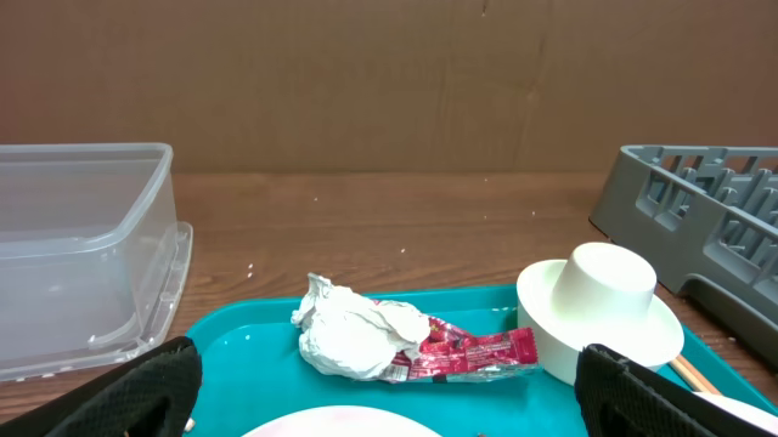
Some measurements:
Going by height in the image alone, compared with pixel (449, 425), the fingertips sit higher.
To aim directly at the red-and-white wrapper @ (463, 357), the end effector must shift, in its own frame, down.
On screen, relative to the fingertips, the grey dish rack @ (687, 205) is higher.
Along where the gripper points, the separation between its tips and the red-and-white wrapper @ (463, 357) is 138 mm.
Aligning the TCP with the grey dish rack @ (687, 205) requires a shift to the right.
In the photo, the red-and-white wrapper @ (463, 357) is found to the right of the gripper.
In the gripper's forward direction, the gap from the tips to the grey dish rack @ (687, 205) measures 300 mm.
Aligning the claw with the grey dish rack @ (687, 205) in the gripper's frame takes 308 mm right and 93 mm down.
